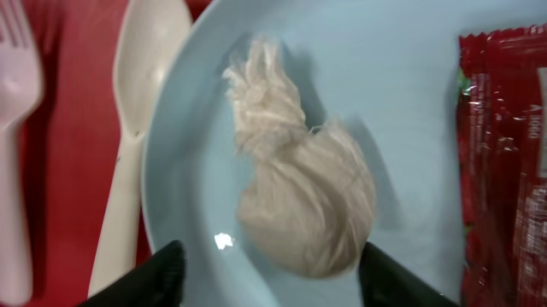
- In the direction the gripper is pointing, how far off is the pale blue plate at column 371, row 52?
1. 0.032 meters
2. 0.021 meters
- 1
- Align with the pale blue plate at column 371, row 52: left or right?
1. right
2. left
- 1
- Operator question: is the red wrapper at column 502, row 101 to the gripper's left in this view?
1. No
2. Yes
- 1
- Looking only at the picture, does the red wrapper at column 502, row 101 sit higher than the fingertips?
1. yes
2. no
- 1
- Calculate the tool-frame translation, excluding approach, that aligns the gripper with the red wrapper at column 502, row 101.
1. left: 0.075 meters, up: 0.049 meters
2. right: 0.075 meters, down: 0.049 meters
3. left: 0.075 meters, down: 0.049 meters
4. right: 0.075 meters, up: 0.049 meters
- 4
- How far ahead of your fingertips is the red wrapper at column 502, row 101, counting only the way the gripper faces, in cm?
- 1.6 centimeters
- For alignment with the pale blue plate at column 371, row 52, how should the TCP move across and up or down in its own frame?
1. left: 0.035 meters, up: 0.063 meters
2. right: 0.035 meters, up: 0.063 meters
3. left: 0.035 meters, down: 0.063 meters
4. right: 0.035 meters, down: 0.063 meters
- 2
